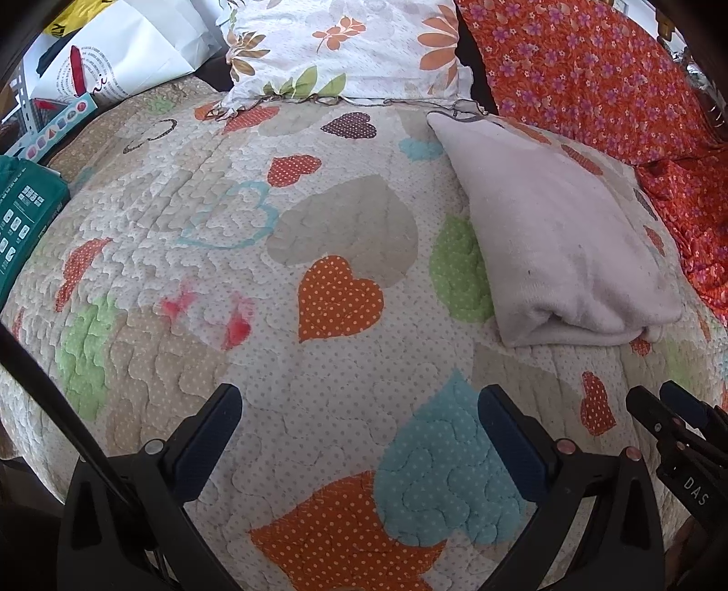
Operator: How far is the spot at pixel column 278, row 212 away from the heart-patterned quilt near column 346, row 237? In mm, please. Answer in a sentence.
Robot: Taking depth into account, the spot at pixel column 278, row 212 and the heart-patterned quilt near column 346, row 237 are 68 mm apart.
Operator: please estimate depth for the spot at pixel column 536, row 96
In mm, please. Answer in a sentence.
Robot: The range from the camera to the spot at pixel column 536, row 96 is 354 mm.
Operator: Camera-wise, the spot at pixel column 182, row 139 or the spot at pixel column 278, row 212, which is closer? Answer in a sentence.
Robot: Of the spot at pixel column 182, row 139 and the spot at pixel column 278, row 212, the camera is closer to the spot at pixel column 278, row 212.
Operator: I need to know if the heart-patterned quilt near column 346, row 237 is closer than 90 mm to the camera. Yes or no?
Robot: no
Operator: Is the spot at pixel column 209, row 338 farther from the camera than the spot at pixel column 423, row 486, or is it the other way around? Answer in a sentence.
Robot: Of the spot at pixel column 209, row 338 and the spot at pixel column 423, row 486, the one sitting further away is the spot at pixel column 209, row 338.
Operator: Please tell me the depth of the spot at pixel column 415, row 199 as seen from the camera. In mm, please. Answer in a sentence.
Robot: The spot at pixel column 415, row 199 is at a depth of 226 mm.
Operator: How much distance separates the camera from the spot at pixel column 362, row 292? In mm, please. Answer in a sentence.
Robot: The spot at pixel column 362, row 292 is at a depth of 174 mm.
Operator: How distant is the spot at pixel column 209, row 338 from the spot at pixel column 182, row 139? In mm, please. Answer in a sentence.
Robot: In the real scene, the spot at pixel column 182, row 139 and the spot at pixel column 209, row 338 are separated by 349 mm, point to point.
